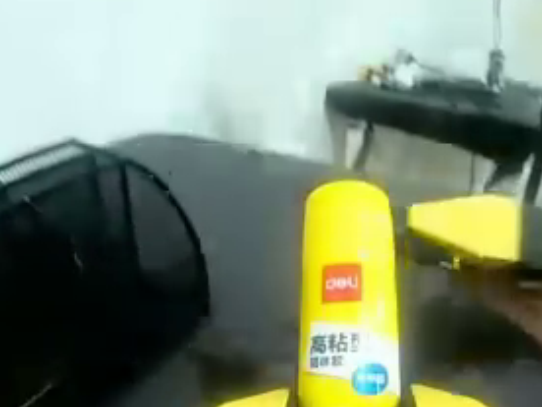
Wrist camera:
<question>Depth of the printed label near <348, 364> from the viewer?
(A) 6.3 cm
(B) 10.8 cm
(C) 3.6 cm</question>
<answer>(B) 10.8 cm</answer>
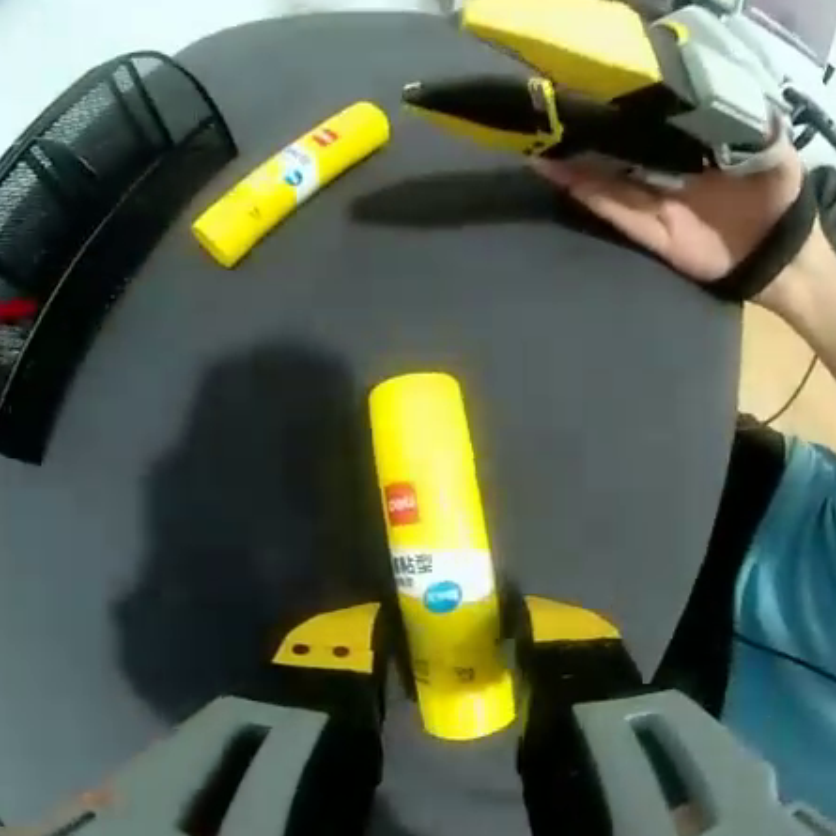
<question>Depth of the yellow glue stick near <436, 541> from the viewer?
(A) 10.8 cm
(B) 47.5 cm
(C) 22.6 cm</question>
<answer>(A) 10.8 cm</answer>
